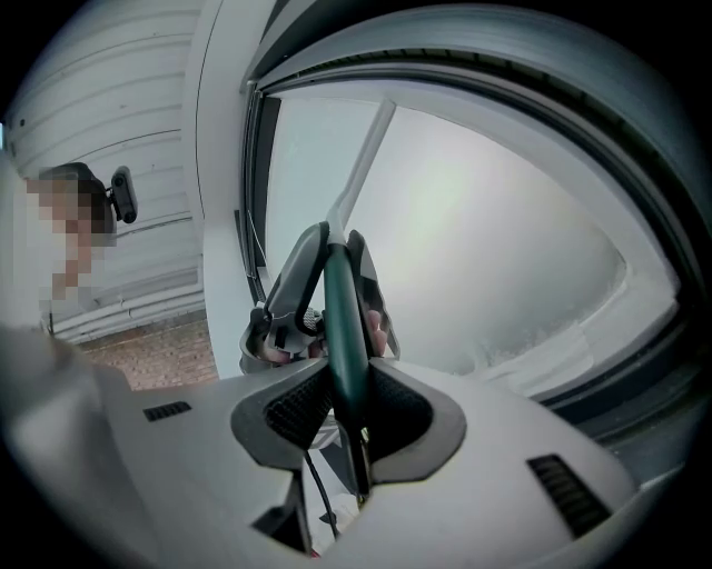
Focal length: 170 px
Input: The surface at <225, 362> closer than the surface at <296, 176>?
Output: no
Input: The surface at <235, 175> closer than the surface at <247, 231>?
Output: no
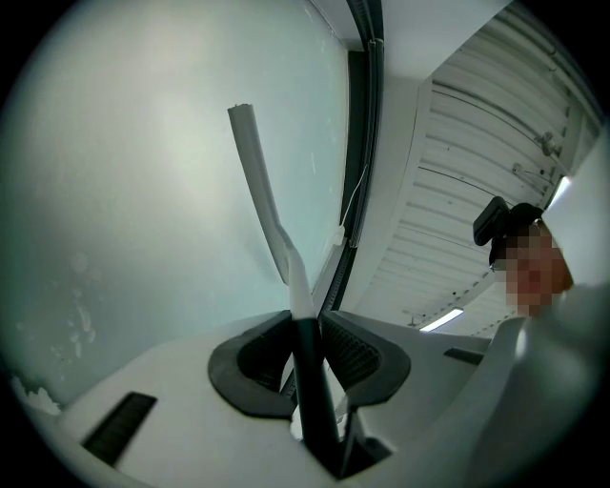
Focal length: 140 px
Input: The surface at <434, 187> closer than the surface at <348, 186>?
Output: no
Input: The surface at <331, 339> closer than the surface at <426, 197>?
Output: yes
